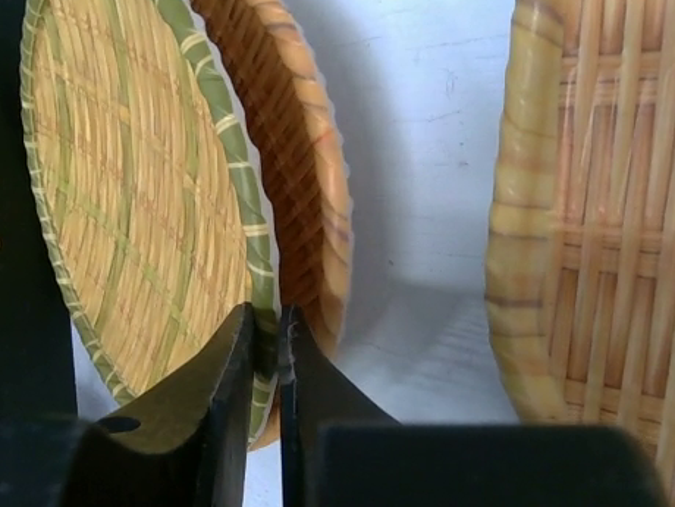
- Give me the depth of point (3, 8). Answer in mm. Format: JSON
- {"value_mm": 236}
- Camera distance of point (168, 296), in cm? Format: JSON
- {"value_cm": 21.0}
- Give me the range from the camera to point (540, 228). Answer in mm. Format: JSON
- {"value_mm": 119}
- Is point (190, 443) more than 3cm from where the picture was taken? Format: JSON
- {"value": true}
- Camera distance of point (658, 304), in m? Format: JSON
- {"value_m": 0.111}
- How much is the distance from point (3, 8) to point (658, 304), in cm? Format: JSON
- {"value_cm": 26.5}
